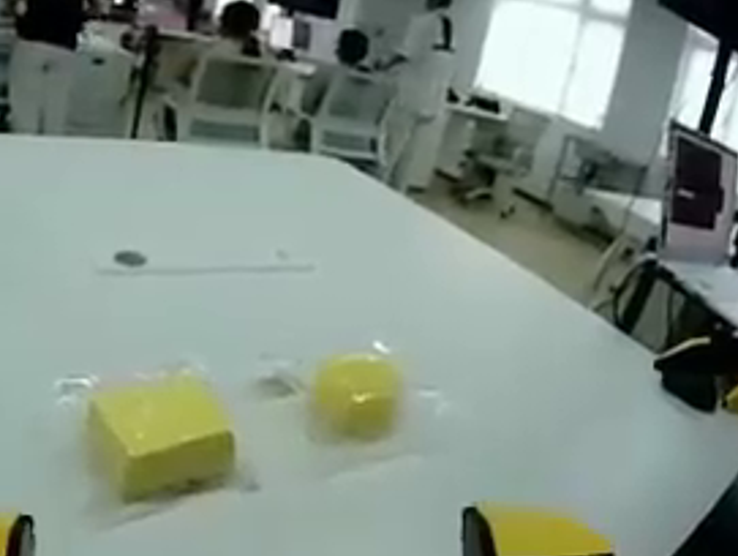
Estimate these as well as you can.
Point (279, 124) and point (496, 243): which of them is farther from the lens?
=> Point (496, 243)
Point (423, 121) from point (137, 437), distance? Measure in meters.
=> About 3.92 m
Point (137, 437) is it farther from camera than point (423, 121)? Reply YES or NO.
=> NO
What's the distance to point (603, 143) from the camera position? Measure in meters.
=> About 5.07 m
Point (665, 399) is it farther from camera than point (540, 216)? Reply YES or NO.
=> NO
